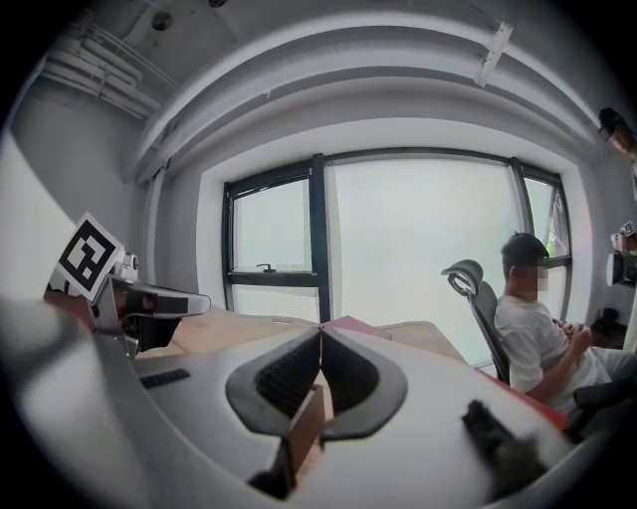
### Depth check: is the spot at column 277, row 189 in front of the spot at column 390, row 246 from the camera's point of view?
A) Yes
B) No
B) No

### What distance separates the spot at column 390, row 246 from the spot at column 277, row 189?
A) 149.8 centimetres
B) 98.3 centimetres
B) 98.3 centimetres

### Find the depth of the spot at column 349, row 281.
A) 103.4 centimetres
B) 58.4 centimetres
A) 103.4 centimetres

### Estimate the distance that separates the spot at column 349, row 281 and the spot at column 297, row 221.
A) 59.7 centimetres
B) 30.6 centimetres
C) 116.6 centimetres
A) 59.7 centimetres

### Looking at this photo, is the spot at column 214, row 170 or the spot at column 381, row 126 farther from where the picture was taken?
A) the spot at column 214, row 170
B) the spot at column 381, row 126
A) the spot at column 214, row 170

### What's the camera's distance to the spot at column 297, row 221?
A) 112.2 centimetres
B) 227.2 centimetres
A) 112.2 centimetres

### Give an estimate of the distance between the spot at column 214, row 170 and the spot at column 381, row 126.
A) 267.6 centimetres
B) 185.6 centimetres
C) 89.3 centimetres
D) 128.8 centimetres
D) 128.8 centimetres

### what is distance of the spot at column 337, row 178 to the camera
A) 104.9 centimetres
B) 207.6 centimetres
A) 104.9 centimetres

